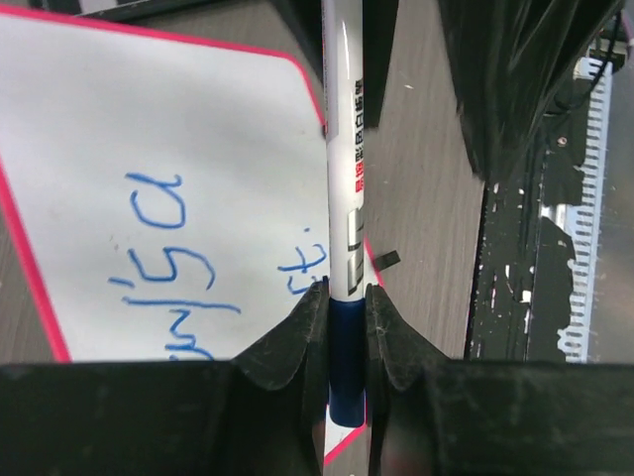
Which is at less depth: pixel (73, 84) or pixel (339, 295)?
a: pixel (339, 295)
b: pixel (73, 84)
a: pixel (339, 295)
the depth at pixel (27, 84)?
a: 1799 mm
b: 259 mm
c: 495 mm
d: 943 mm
b: 259 mm
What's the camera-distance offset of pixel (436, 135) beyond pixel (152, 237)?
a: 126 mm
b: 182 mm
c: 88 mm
b: 182 mm
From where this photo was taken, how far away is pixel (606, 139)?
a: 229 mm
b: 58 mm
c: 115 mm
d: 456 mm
d: 456 mm
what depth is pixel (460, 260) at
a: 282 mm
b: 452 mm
b: 452 mm
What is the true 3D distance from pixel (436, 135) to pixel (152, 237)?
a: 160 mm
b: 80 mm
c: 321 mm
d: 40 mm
c: 321 mm
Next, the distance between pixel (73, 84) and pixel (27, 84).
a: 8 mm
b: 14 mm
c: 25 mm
c: 25 mm
